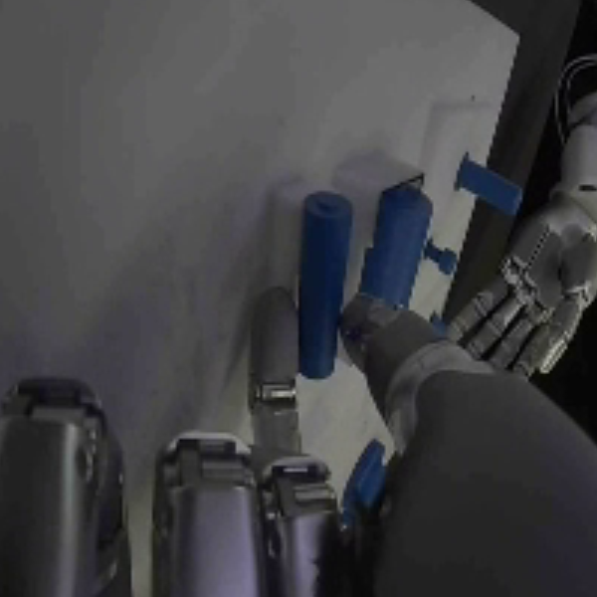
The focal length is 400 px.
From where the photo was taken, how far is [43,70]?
2.62 inches

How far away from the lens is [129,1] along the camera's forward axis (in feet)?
0.24

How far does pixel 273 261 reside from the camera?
0.14 meters

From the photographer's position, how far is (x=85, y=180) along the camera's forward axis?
0.261ft

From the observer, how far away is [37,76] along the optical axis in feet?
0.22

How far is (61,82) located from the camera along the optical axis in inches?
2.72

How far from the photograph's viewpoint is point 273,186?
5.01 inches
